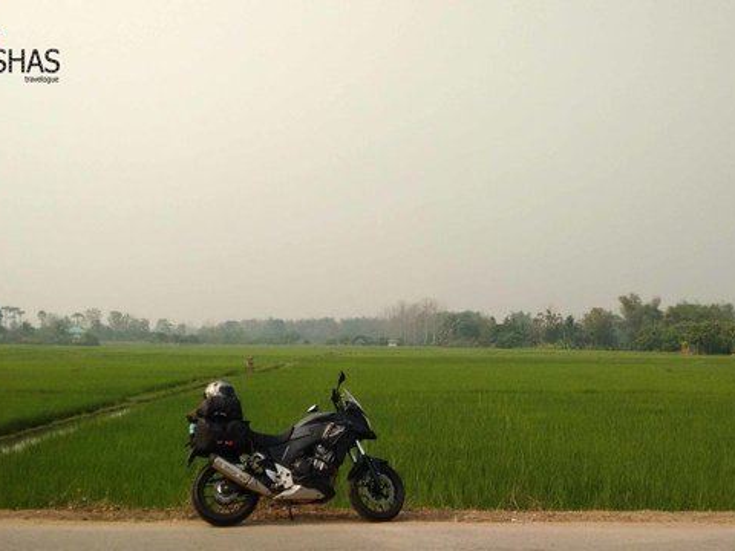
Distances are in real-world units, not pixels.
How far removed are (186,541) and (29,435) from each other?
12818 mm

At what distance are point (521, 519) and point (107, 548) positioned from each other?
351 centimetres

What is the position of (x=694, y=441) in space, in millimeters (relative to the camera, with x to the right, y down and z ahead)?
(5676, 2887, 15542)

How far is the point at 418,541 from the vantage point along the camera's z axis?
22.2ft

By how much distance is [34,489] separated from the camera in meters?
10.2

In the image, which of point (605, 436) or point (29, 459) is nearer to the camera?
point (29, 459)

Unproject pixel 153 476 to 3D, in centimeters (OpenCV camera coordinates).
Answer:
(-259, 245, 1111)

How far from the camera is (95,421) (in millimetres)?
19815

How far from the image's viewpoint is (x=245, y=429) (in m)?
7.33

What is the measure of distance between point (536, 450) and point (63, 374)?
3053cm

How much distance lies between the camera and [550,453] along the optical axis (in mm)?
13644

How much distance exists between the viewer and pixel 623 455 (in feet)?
44.4

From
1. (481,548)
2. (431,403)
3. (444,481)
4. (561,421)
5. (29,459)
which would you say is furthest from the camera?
(431,403)

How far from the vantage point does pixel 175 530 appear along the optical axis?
7187mm

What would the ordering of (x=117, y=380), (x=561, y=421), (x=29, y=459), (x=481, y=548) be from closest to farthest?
(x=481, y=548) < (x=29, y=459) < (x=561, y=421) < (x=117, y=380)

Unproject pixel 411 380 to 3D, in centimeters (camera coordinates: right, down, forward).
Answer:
(179, 429, 3699)

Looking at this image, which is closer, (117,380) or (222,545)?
(222,545)

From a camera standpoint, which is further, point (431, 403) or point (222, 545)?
point (431, 403)

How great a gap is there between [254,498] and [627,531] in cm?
301

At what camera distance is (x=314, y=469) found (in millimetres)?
7426

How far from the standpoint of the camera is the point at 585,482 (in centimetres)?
1068

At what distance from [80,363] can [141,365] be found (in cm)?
397

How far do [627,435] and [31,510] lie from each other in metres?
11.3
